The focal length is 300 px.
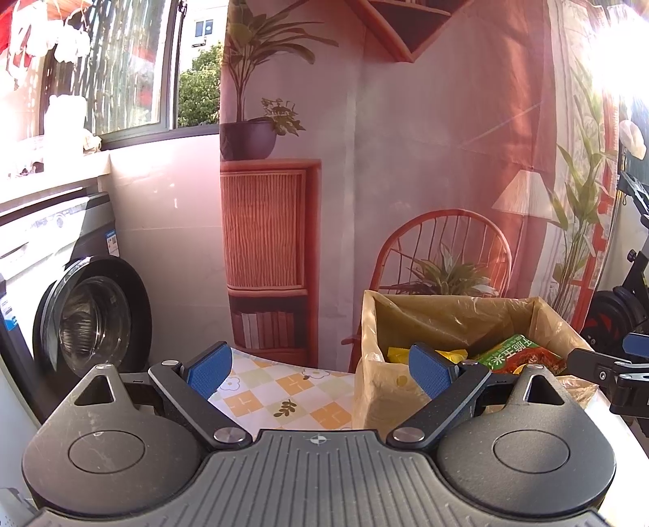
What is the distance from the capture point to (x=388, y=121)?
1.841ft

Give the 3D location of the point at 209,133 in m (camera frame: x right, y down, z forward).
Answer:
(-0.345, -0.448, 0.844)

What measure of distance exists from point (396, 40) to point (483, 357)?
62.9 cm

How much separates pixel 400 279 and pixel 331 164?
1.019 feet

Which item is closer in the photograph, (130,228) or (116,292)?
(116,292)

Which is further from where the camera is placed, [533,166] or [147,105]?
[147,105]

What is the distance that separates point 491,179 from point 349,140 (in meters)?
0.355

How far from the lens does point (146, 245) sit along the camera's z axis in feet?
3.130

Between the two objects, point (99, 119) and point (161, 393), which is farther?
point (99, 119)

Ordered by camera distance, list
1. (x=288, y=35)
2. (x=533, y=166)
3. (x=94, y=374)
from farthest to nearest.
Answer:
(x=533, y=166) > (x=288, y=35) > (x=94, y=374)

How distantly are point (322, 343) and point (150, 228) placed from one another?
0.707 meters

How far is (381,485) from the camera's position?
0.150 ft

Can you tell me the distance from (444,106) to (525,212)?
0.351 metres

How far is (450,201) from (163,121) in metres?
0.995

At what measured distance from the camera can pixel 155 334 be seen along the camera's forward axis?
3.584ft

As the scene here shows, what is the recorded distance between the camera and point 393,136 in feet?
1.885

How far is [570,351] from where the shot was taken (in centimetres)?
27.2

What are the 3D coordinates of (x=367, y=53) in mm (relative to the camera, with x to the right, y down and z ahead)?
(101, -459, 501)

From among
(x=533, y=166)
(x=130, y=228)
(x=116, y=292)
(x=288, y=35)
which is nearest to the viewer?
(x=288, y=35)

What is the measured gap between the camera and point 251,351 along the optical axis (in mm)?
736

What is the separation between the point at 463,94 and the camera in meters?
0.537

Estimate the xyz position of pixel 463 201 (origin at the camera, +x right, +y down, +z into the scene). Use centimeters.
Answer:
(33.6, -16.9, 63.4)

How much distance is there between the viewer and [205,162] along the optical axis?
2.842 feet
